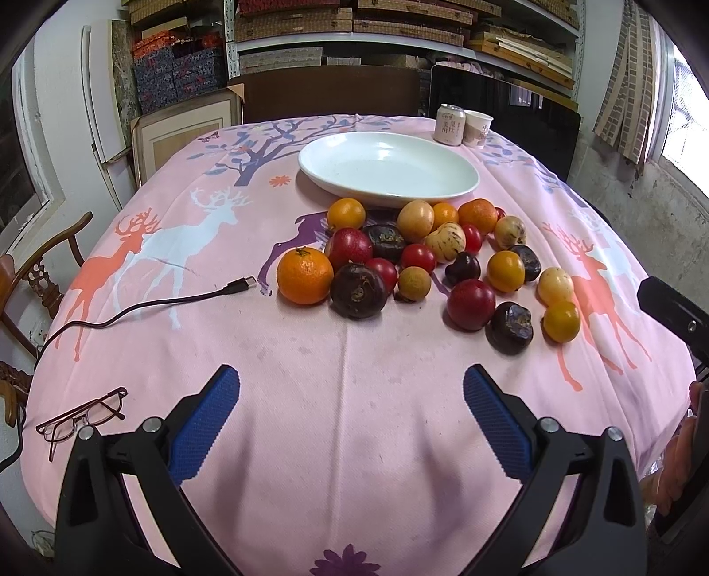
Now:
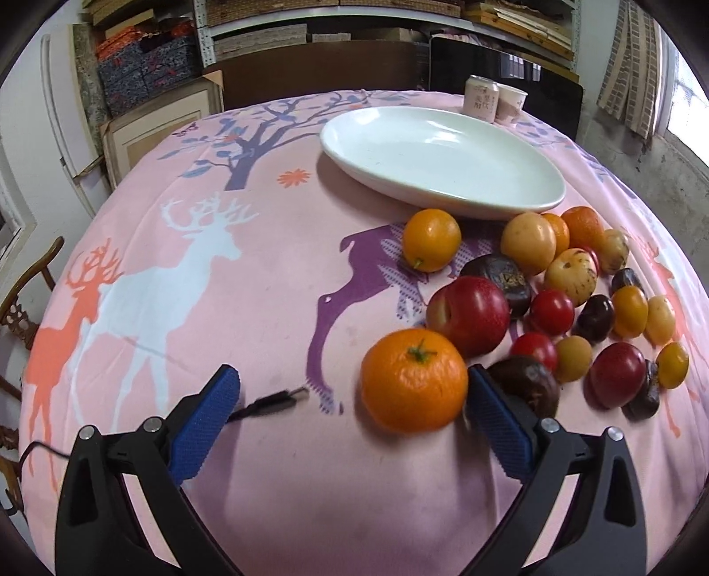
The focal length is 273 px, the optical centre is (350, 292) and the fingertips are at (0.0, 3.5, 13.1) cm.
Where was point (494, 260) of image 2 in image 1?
[381, 227]
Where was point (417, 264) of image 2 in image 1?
[331, 228]
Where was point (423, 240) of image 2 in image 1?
[337, 215]
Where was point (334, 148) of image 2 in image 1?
[304, 163]
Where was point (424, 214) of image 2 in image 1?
[341, 200]
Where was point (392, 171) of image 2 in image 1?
[341, 179]
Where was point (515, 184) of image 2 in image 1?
[439, 186]
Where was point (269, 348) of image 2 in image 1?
[242, 265]
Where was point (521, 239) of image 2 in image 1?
[405, 215]
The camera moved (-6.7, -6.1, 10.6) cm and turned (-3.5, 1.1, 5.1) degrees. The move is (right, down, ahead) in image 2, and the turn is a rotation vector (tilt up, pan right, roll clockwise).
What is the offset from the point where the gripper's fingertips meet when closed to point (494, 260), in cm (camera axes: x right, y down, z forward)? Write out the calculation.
Match in image 1: (381, 227)
Lens distortion: too large to triangulate
Depth by eye: about 14.5 cm
Right of the camera: about 8.6 cm
Down from the camera: about -1.9 cm
Offset = (right, down, depth) - fingertips = (8.6, -1.9, 14.5) - (0.0, 3.5, 13.1) = (8.6, -5.4, 1.4) cm
Would the fingertips close on that exact spot? no
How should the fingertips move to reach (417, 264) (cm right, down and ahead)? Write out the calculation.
Match in image 1: (331, 228)
Lens distortion: small
Without the rotation = (331, 228) rotated by (3.5, -1.1, -5.1) degrees = (319, 212)
Shift in x = 319 - 417 = -98 px
Pixels from centre = 319 - 350 = -31 px
Depth = (focal length * move right - pixels from centre * move ahead) / shift = (273 * (-6.7) - (-31) * 10.6) / (-98) = (-1829.1 - (-328.6)) / (-98) = -1500.5 / (-98) = 15.3 cm
Right of the camera = (x - centre x) * depth / focal length = (417 - 350) * 15.3 / 273 = 3.8 cm
Down from the camera = (y - centre y) * depth / focal length = (264 - 292) * 15.3 / 273 = -1.6 cm
Offset = (right, down, depth) - fingertips = (3.8, -1.6, 15.3) - (0.0, 3.5, 13.1) = (3.8, -5.1, 2.2) cm
Would the fingertips close on that exact spot? no
